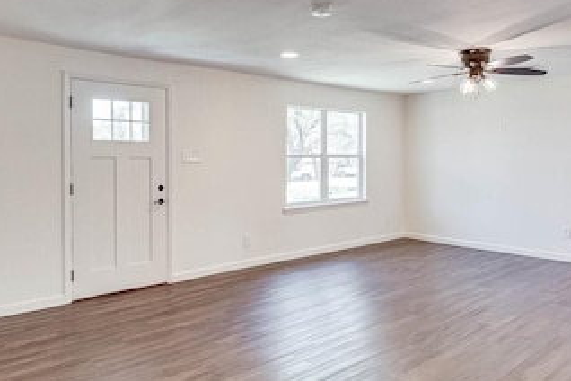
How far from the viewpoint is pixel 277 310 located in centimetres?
428

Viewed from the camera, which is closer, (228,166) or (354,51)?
(354,51)

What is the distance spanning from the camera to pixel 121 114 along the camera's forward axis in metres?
4.86

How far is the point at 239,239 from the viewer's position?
584cm

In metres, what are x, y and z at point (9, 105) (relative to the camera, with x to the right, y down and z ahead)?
(-2.26, -0.71, 4.20)

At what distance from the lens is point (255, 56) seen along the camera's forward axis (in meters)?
4.78

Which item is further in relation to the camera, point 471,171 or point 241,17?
point 471,171

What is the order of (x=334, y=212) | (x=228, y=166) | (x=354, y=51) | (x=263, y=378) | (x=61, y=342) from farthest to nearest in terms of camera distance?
(x=334, y=212), (x=228, y=166), (x=354, y=51), (x=61, y=342), (x=263, y=378)

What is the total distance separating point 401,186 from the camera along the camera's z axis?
7804mm

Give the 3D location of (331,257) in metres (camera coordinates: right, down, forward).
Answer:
(0.60, 0.85, 6.40)

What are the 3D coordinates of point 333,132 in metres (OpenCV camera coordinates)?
(0.68, -0.82, 6.88)

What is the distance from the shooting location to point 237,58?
4.88m

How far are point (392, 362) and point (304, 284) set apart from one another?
6.50 feet

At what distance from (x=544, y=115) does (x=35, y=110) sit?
5667mm

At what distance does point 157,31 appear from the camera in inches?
153

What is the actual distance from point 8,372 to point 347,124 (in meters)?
5.12

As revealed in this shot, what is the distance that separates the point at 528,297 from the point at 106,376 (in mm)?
3593

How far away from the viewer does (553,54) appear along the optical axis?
15.1 ft

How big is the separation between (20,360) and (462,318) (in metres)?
3.17

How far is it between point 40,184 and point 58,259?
687 mm

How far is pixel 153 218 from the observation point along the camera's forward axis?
16.8ft

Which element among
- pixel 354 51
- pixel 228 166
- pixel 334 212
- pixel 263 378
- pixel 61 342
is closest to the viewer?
pixel 263 378
